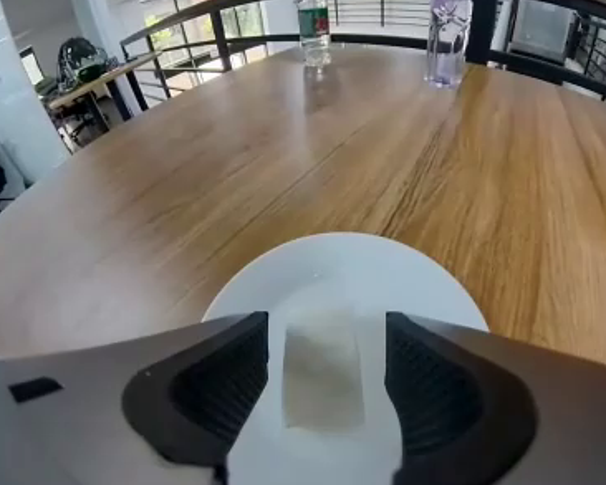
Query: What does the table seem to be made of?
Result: The table appears to be made of wood.
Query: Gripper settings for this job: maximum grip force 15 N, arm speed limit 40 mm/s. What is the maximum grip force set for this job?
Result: 15 N
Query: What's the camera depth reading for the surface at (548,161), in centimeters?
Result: 16 cm
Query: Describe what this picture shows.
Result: A gripper's two dark fingers reach over a white plate with a pale rectangular object on a wooden table, with two clear bottles farther back and an office-like room behind.
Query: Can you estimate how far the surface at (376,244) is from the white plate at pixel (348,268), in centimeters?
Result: 2 cm
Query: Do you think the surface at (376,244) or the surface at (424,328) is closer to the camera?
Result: the surface at (424,328)
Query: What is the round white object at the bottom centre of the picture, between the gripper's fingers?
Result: a white plate
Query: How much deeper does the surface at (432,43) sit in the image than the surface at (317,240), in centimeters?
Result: 12 cm
